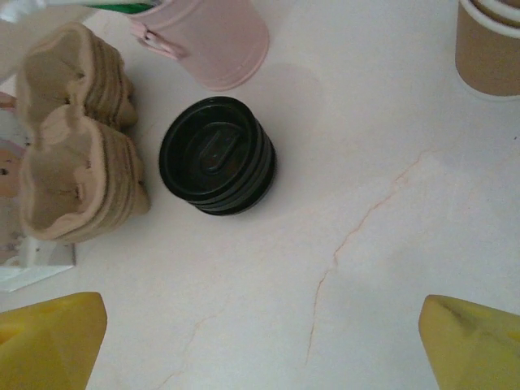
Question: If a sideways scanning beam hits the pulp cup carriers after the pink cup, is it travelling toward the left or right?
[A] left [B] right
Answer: A

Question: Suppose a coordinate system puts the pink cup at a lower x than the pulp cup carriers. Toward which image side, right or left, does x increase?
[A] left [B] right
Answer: A

